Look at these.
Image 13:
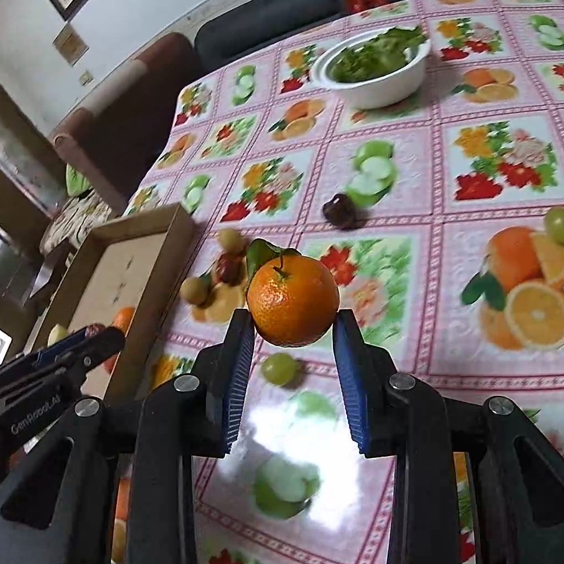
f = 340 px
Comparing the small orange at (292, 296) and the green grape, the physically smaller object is the green grape.
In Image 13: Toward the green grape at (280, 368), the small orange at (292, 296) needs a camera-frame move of 0.7 cm left, 6.7 cm down and 9.9 cm forward.
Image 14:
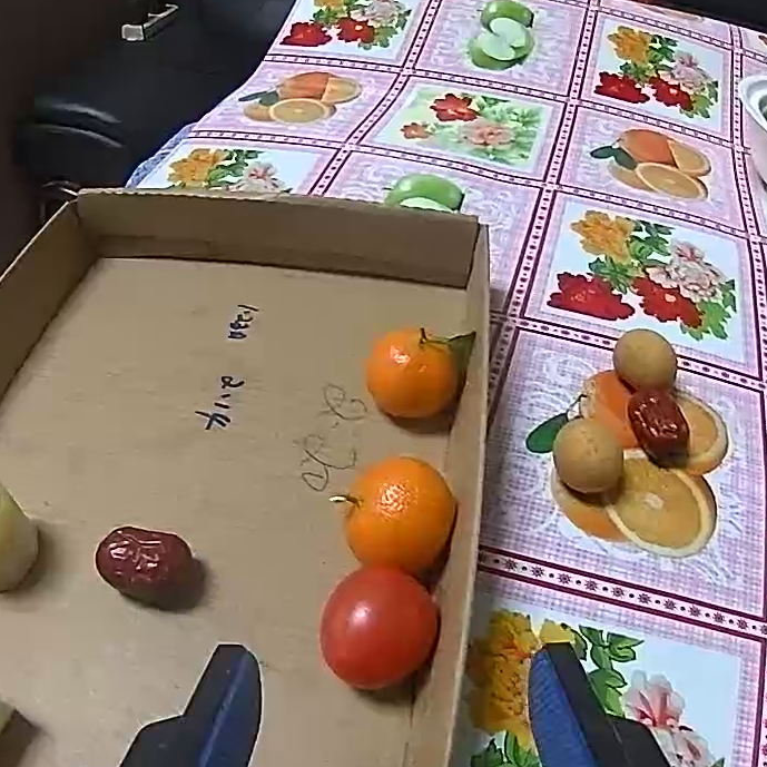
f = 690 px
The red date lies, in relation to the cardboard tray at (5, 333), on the right side of it in the image.
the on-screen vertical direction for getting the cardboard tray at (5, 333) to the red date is down
